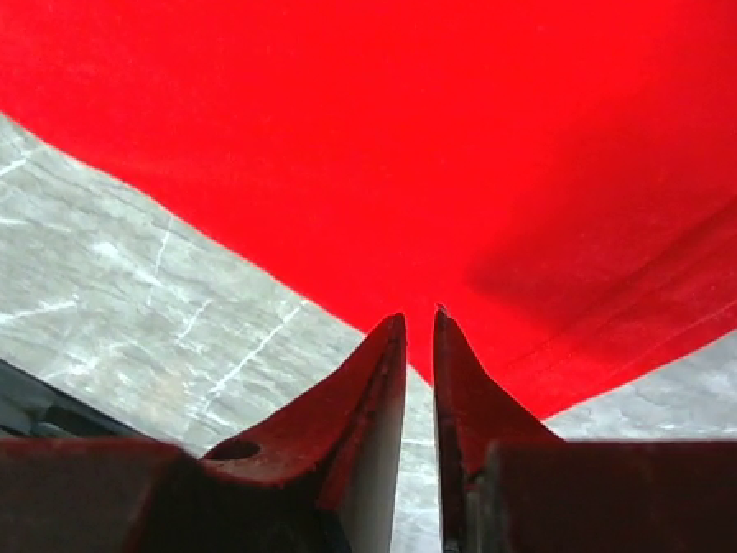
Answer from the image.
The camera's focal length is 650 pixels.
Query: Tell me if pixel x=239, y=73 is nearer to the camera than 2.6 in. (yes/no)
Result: no
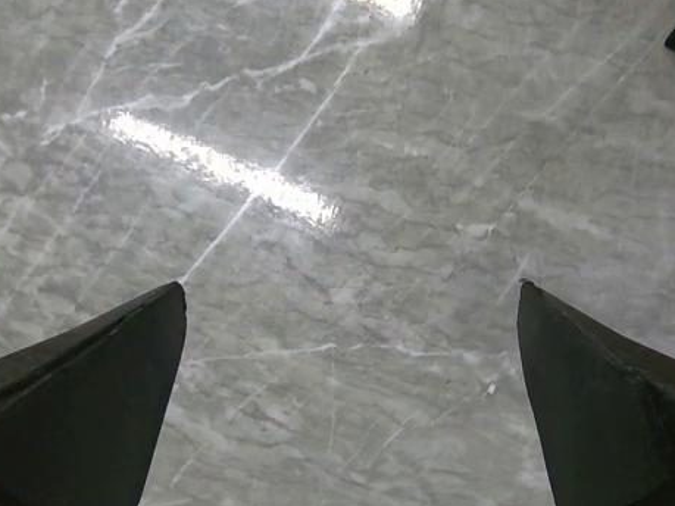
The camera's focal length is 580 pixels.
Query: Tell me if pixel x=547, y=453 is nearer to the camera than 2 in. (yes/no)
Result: no
